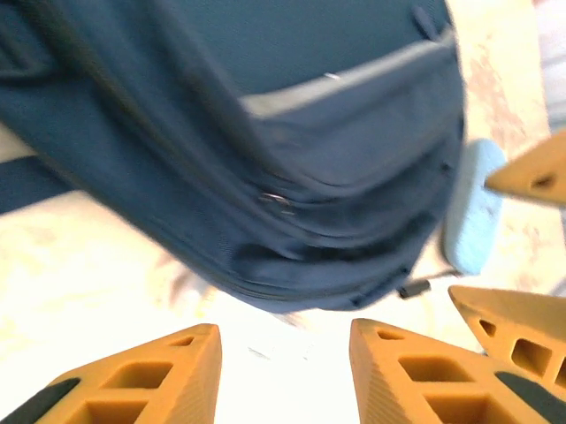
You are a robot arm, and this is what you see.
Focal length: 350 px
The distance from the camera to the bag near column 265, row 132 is 14 centimeters.
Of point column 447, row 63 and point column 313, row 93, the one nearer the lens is point column 313, row 93.
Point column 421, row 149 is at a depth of 21 centimeters.
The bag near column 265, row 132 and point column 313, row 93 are 4 centimeters apart.
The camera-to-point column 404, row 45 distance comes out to 23 centimeters.
